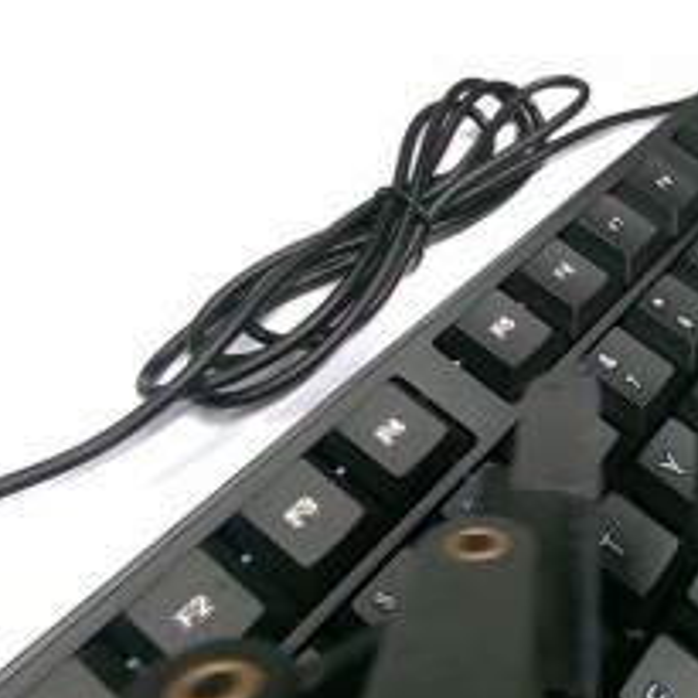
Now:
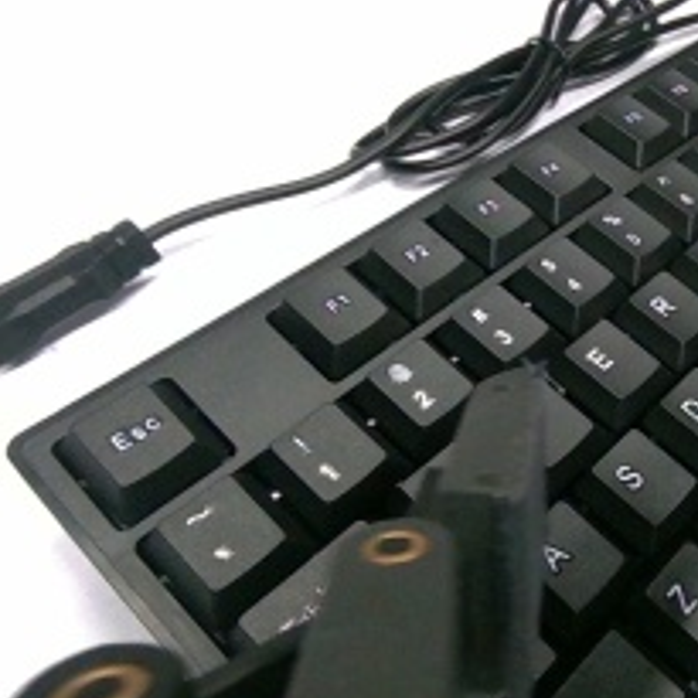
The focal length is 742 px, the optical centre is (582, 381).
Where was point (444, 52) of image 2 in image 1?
[281, 198]
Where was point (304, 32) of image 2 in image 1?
[96, 184]
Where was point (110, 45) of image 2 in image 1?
out of view
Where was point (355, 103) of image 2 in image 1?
[161, 289]
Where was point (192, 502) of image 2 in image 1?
out of view
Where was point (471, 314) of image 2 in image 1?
out of view
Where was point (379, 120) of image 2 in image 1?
[192, 313]
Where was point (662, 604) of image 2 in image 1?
moved
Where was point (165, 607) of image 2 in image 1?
out of view
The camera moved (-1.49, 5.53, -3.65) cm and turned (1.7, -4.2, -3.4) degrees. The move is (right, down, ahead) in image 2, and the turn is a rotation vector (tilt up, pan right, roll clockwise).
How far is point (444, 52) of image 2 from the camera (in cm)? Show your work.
Match in image 1: (281, 198)
Lens distortion: small
Without the rotation = (281, 198) rotated by (-1.7, 4.2, 3.4) degrees = (355, 210)
Shift in y = 210 − 52 = 158 px
Pixels from centre = 210 − 381 = -171 px
Depth = (focal length × move down − pixels from centre × move ahead) ÷ shift = (742 × 5.53 − (-171) × (-3.65)) ÷ 158 = (4103.26 − 624.15) ÷ 158 = 3479.11 ÷ 158 = 22.0 cm
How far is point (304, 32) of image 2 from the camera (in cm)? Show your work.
Match in image 1: (96, 184)
Lens distortion: small
Without the rotation = (96, 184) rotated by (-1.7, 4.2, 3.4) degrees = (185, 190)
Shift in y = 190 − 32 = 158 px
Pixels from centre = 190 − 381 = -191 px
Depth = (focal length × move down − pixels from centre × move ahead) ÷ shift = (742 × 5.53 − (-191) × (-3.65)) ÷ 158 = (4103.26 − 697.15) ÷ 158 = 3406.11 ÷ 158 = 21.6 cm
